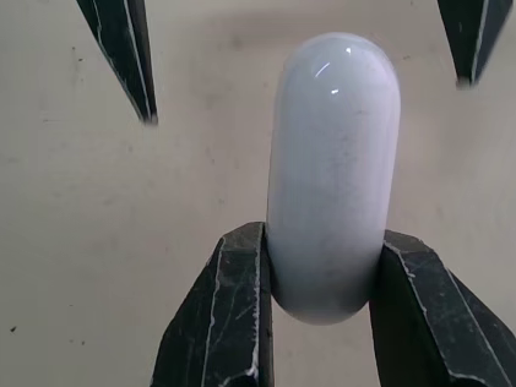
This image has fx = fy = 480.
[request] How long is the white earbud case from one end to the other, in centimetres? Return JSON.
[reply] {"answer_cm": 5.0}
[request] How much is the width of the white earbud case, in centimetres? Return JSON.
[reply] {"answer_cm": 2.1}
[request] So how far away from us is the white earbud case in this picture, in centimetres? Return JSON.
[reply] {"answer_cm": 7.6}
